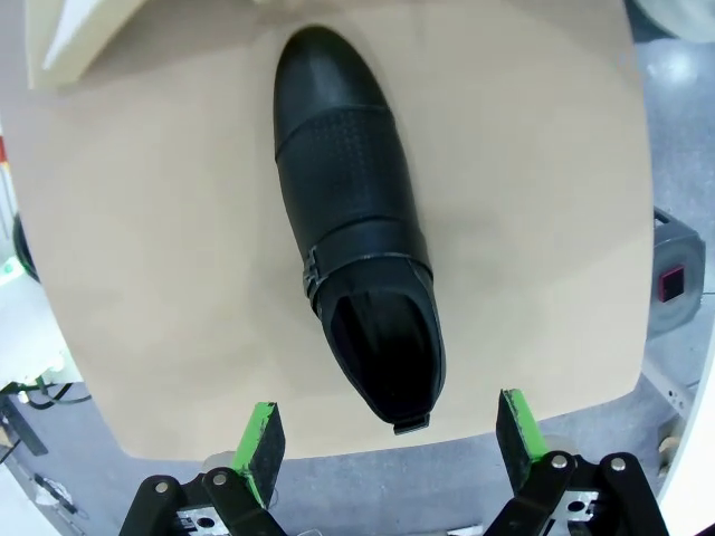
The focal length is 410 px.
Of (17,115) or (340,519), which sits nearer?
(17,115)

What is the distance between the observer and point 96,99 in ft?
0.927

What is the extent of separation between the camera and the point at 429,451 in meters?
1.438

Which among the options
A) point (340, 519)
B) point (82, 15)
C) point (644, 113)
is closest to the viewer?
point (82, 15)

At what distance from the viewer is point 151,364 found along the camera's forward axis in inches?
14.55

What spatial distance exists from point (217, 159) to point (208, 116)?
34mm

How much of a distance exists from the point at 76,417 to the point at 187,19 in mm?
2010

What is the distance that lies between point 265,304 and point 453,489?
153.2 cm

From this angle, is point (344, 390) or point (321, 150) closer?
point (321, 150)

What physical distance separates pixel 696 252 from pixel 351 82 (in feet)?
3.030

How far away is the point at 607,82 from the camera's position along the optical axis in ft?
0.728

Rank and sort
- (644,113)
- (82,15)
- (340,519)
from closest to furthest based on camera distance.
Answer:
(82,15), (644,113), (340,519)

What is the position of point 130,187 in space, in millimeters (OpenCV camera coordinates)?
(-183, -79, 307)

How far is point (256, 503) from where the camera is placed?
8.0 centimetres

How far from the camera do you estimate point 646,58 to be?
86.2cm

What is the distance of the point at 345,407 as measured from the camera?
0.347m

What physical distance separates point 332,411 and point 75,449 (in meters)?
2.145

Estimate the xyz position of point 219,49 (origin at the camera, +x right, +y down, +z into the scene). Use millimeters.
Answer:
(-93, -170, 257)

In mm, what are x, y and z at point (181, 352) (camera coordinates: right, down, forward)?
(-154, 67, 357)

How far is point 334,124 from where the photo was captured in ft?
0.713

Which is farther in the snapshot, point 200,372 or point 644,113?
point 200,372

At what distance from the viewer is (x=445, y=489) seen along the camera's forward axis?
1.505 m

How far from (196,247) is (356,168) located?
16.7 cm
